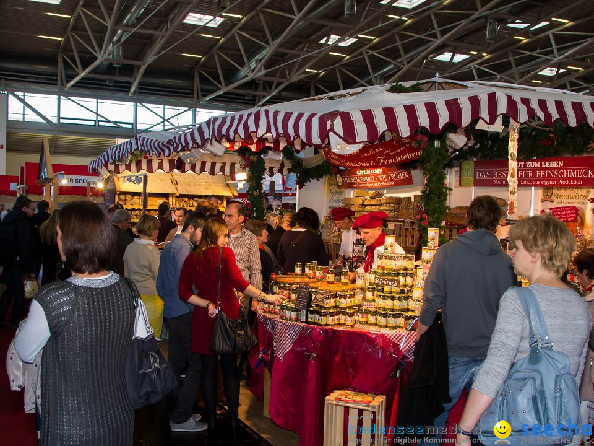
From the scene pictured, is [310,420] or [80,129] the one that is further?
[80,129]

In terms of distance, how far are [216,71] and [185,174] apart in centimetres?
730

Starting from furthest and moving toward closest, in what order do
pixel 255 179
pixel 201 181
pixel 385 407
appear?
1. pixel 201 181
2. pixel 255 179
3. pixel 385 407

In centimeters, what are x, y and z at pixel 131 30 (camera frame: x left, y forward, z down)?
(398, 1370, -462)

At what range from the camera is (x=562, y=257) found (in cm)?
214

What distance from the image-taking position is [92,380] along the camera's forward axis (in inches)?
82.6

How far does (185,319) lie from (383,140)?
143 inches

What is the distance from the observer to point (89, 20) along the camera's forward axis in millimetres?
15406

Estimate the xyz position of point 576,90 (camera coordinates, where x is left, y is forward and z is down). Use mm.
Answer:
(-10432, 21074, -4933)

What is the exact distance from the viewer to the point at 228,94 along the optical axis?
21.9 meters

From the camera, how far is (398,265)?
417 centimetres

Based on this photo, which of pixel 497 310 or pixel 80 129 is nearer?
pixel 497 310

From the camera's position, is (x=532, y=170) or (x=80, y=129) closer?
(x=532, y=170)

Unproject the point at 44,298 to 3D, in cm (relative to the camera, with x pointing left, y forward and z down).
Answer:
(88, 198, 26)

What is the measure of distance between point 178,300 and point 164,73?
17.5 m

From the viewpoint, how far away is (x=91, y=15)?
539 inches

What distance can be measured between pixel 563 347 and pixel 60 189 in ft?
42.2

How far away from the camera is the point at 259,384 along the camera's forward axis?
195 inches

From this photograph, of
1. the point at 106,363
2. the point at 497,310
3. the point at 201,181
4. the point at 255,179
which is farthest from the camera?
the point at 201,181

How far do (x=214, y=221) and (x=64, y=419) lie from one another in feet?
7.08

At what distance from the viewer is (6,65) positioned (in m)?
18.6

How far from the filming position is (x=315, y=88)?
21.5 metres

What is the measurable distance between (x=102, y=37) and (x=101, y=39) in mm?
141
